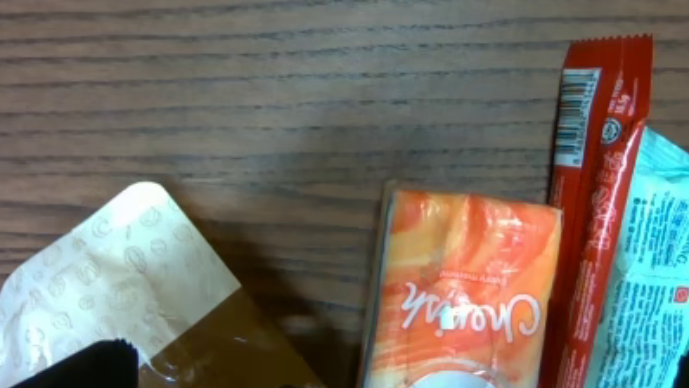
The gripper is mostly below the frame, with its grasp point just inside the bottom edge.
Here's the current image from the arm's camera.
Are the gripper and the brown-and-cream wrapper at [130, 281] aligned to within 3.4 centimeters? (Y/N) N
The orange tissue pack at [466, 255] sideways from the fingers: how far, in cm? right by 1.6 centimeters
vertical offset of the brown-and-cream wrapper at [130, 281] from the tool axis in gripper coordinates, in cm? down by 2.6 centimeters
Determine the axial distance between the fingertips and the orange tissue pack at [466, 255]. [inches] roughly 2.6 inches
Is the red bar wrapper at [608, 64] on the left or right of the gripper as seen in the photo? right
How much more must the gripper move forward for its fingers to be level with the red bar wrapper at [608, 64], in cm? roughly 9.9 centimeters
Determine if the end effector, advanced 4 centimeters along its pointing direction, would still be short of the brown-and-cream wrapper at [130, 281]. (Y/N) Y
